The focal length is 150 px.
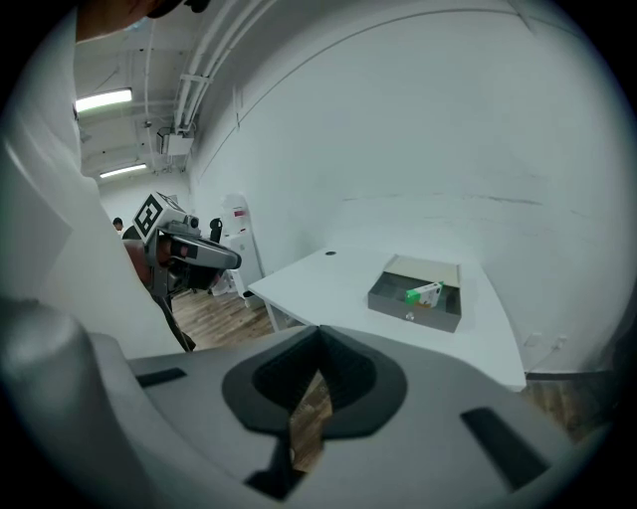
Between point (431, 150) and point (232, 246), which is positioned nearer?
point (431, 150)

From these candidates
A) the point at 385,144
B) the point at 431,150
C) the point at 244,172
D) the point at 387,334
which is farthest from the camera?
the point at 244,172

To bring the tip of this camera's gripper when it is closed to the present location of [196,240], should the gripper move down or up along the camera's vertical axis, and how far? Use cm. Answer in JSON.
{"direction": "up", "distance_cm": 7.5}

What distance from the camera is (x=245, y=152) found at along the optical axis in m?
1.315

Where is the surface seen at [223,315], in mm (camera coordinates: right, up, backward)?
(-1120, -729, -1519)

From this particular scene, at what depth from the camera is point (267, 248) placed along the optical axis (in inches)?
60.93

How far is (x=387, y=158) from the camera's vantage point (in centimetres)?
62.4

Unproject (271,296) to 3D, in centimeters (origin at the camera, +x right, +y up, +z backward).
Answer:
(-17.5, -15.8, -52.6)

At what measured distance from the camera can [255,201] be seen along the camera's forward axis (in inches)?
56.47

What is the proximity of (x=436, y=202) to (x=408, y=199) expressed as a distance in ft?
0.425

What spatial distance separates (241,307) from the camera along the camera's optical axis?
64.89 inches

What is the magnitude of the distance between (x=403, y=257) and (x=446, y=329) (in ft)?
1.005

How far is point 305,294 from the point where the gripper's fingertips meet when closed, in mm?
425

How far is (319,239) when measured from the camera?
1050 mm

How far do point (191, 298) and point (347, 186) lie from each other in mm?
2669

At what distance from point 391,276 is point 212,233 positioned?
234.6cm

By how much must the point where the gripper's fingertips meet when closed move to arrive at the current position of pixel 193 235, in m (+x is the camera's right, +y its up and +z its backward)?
(-0.215, 0.086, -0.113)

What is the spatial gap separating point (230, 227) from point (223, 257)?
5.316 ft

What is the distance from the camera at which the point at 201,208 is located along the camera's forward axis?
117.73 inches

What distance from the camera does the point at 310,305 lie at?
45.5cm

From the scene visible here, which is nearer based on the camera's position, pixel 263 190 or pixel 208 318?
pixel 263 190

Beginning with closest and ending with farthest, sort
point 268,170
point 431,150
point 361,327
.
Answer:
point 361,327
point 431,150
point 268,170

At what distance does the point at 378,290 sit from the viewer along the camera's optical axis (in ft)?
1.476

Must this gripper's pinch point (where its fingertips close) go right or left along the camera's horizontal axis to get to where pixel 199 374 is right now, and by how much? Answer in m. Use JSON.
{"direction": "left", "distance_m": 0.038}

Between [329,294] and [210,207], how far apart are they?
10.093ft

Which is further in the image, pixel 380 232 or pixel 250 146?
pixel 250 146

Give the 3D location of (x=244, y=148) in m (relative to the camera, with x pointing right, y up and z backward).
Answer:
(-0.792, 1.114, -1.309)
